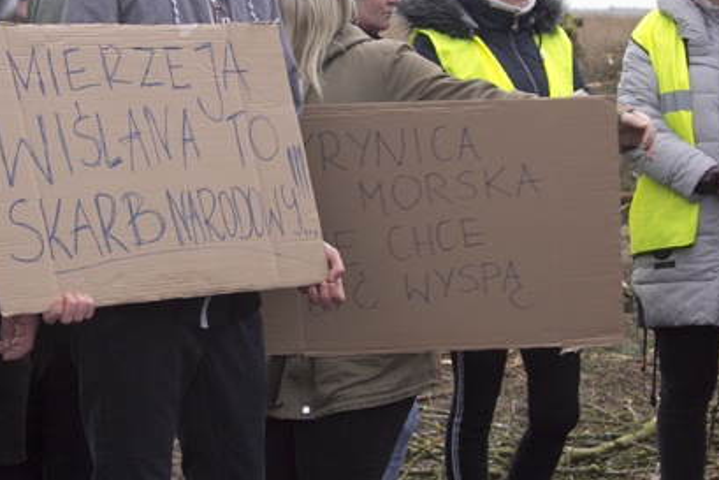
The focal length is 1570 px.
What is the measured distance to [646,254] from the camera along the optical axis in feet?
17.6

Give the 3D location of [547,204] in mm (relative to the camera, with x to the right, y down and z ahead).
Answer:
(494, -94, 4165)

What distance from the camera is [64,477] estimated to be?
4745mm

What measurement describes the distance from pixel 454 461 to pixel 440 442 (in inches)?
87.4

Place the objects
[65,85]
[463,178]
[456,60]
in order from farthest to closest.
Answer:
1. [456,60]
2. [463,178]
3. [65,85]

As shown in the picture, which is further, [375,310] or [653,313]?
[653,313]

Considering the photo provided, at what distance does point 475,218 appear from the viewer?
4.12 meters

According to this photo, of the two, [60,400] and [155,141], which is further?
[60,400]

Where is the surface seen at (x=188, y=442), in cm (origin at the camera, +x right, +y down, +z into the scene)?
(-41, 49, 382)

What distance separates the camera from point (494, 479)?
6769mm

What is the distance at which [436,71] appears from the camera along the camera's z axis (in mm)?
4222

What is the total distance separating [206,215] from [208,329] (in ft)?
0.96

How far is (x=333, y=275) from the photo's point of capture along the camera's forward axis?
12.5 ft

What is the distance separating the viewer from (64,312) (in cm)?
334

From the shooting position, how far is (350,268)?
4.06m

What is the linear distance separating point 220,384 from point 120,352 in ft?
0.93

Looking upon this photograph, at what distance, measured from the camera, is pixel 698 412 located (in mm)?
5389

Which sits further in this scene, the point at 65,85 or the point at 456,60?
the point at 456,60

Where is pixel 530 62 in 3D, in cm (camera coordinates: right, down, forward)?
(56, -58, 515)

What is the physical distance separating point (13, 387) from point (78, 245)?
98 centimetres

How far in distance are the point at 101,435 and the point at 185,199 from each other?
0.58 metres

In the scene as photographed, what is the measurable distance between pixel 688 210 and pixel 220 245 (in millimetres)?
2216

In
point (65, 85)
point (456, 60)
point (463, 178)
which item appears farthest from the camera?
point (456, 60)
